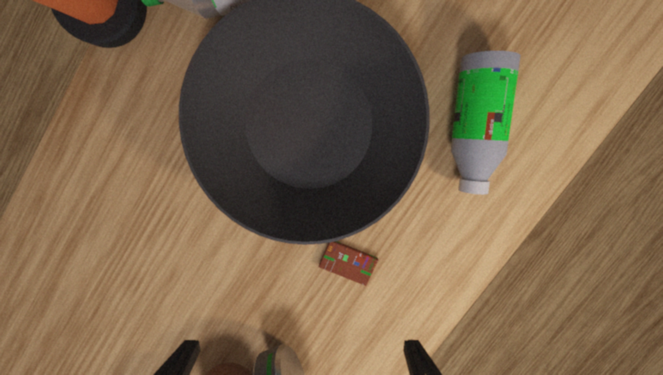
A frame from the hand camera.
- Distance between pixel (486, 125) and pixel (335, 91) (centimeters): 16
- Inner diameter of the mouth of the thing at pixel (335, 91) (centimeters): 22
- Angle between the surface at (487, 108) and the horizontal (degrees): 17
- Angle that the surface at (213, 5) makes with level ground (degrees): 69
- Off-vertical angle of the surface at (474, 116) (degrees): 51
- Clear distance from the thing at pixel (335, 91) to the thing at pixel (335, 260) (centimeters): 5
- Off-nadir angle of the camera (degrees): 10
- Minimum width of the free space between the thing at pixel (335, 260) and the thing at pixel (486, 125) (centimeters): 12
